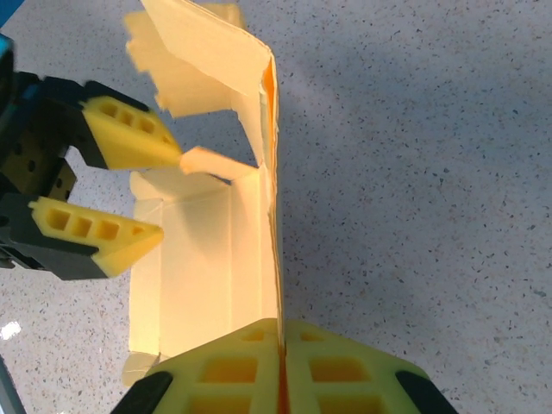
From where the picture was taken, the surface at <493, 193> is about 25.7 cm away.
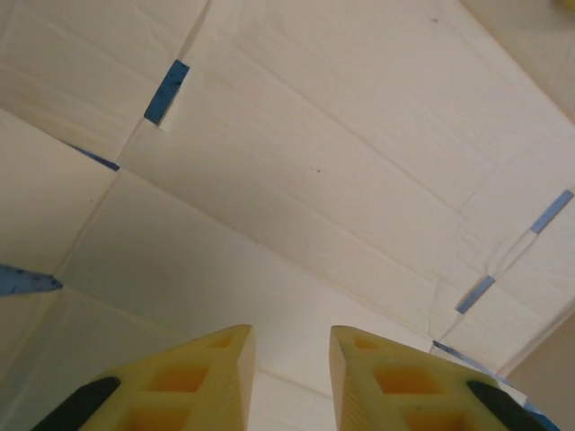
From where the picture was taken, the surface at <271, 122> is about 10.6 cm away.
